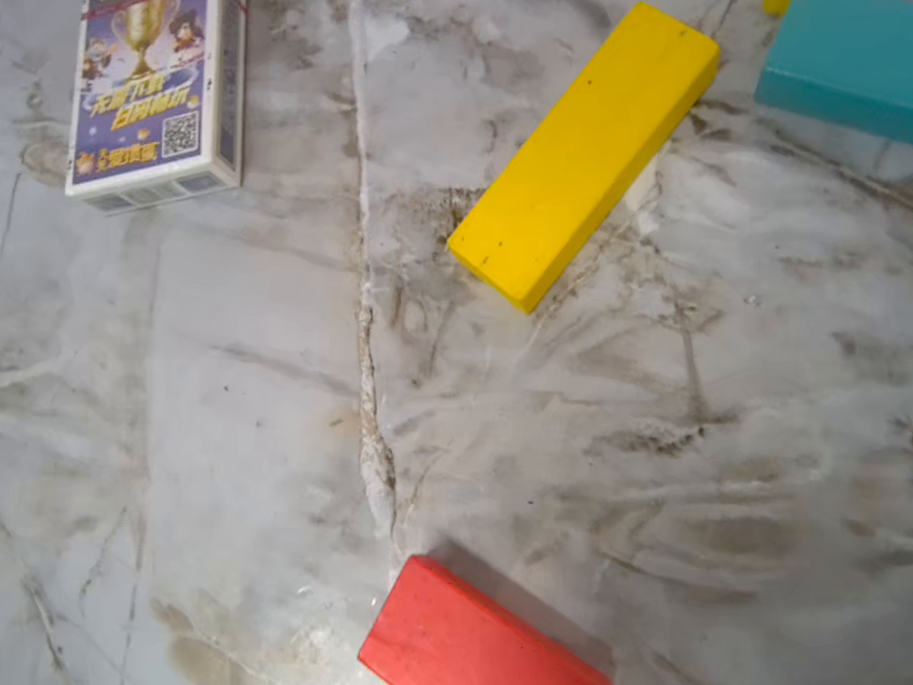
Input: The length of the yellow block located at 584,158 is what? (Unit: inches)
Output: Approx. 3.6 inches
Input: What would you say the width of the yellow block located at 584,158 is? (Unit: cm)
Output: Approx. 3.1 centimeters
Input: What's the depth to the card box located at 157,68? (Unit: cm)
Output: Approx. 22.7 centimeters
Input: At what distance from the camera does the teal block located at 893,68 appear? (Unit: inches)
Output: Approx. 6.6 inches
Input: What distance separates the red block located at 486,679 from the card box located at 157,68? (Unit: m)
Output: Approx. 0.220 meters
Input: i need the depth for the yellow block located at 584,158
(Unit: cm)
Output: Approx. 18.3 centimeters
